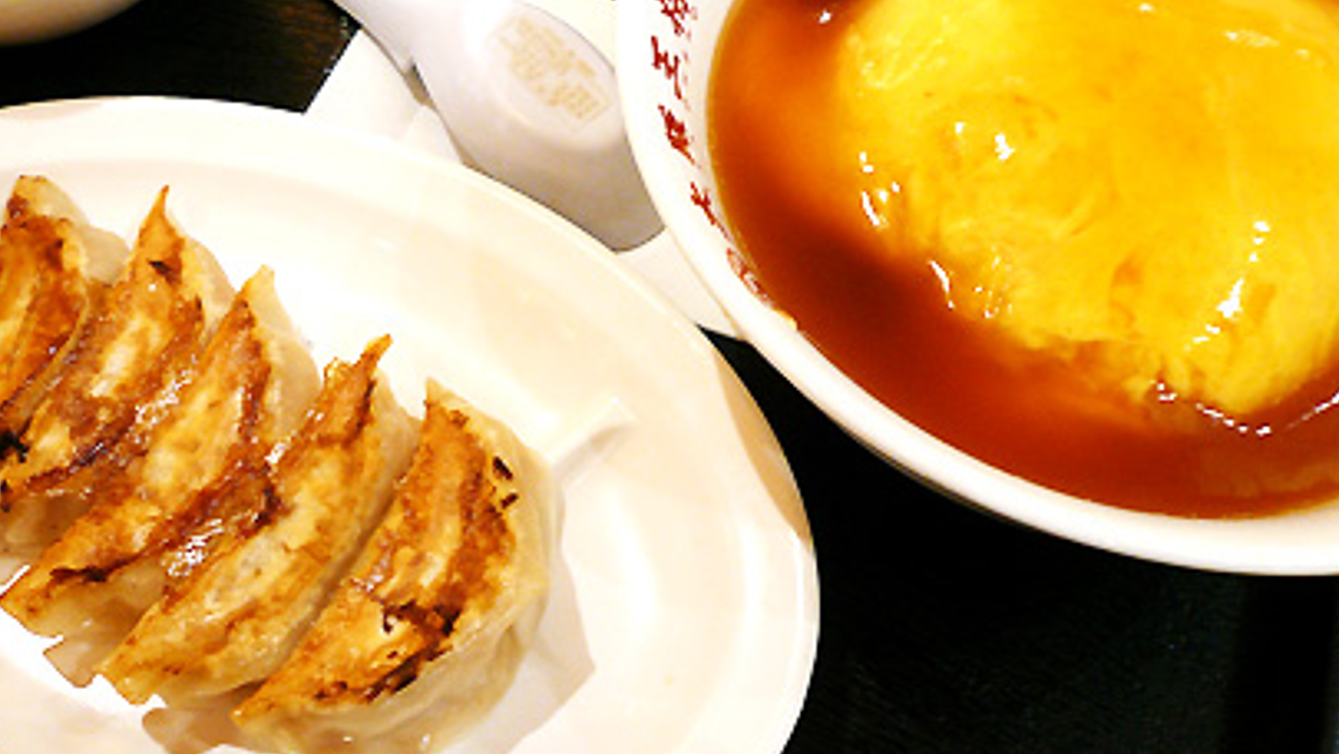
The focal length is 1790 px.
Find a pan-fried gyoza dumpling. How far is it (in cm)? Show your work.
Position in the image: (173, 484)
Edges: (61, 666), (292, 325)
Apparent size = √((292 − 61)² + (666 − 325)²) = 412 px
True size ≈ 8.4 cm
Distance from the camera = focal length × true size / apparent size = 1790 × 8.4 / 412 = 36.5 cm
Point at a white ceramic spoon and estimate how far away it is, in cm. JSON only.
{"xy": [484, 74], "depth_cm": 41.8}
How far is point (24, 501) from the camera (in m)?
0.360
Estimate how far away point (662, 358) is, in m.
0.374
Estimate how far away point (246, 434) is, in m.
0.366
